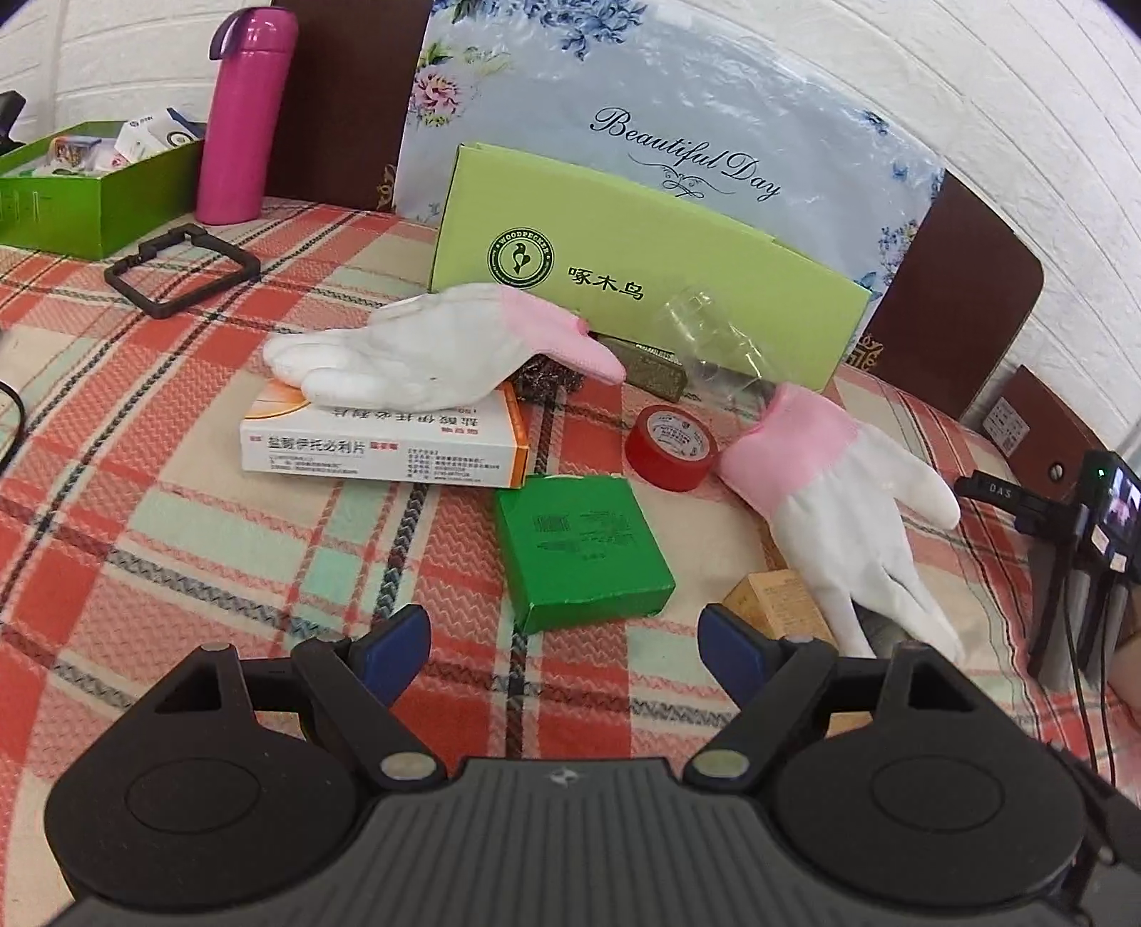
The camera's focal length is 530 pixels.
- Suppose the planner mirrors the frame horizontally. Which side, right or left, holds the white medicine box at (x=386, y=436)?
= right
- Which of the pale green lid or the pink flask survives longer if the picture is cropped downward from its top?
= the pale green lid
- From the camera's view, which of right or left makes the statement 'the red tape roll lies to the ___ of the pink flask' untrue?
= left
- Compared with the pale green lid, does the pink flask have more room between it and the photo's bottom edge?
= yes
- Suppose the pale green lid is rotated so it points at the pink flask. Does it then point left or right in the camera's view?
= left
